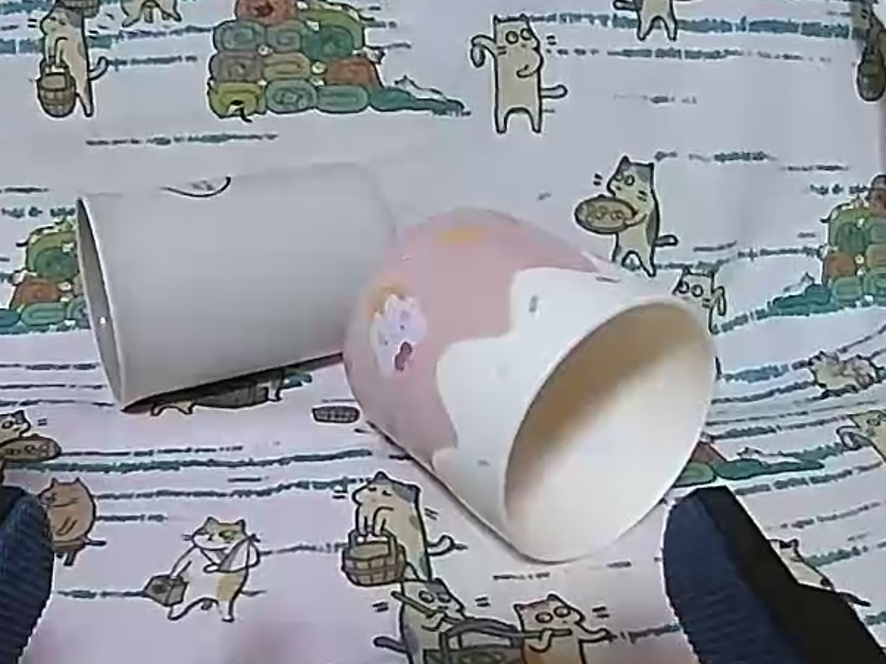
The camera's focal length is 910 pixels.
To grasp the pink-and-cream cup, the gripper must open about 7.3 cm.
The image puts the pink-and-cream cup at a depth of 23.7 cm.
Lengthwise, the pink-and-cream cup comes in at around 11.3 cm.
